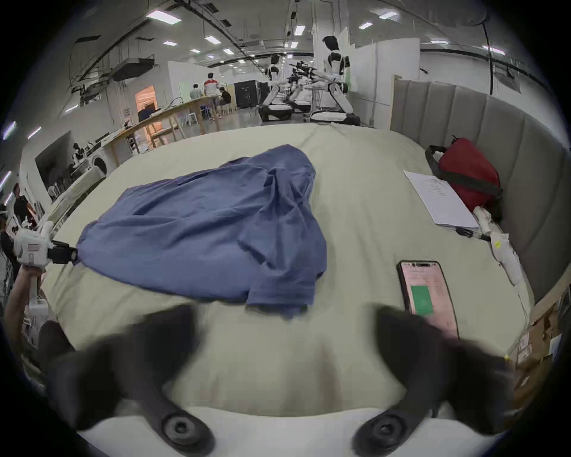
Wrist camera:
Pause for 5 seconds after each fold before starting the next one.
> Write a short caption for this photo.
Blue cloth spread on a padded surface
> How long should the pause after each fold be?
5 seconds
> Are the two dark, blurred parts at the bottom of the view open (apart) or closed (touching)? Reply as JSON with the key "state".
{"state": "open"}
> Tell me if the phone located at (426, 294) is beyond 6 centimeters from the camera.
yes
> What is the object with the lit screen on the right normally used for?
Making calls and sending messages
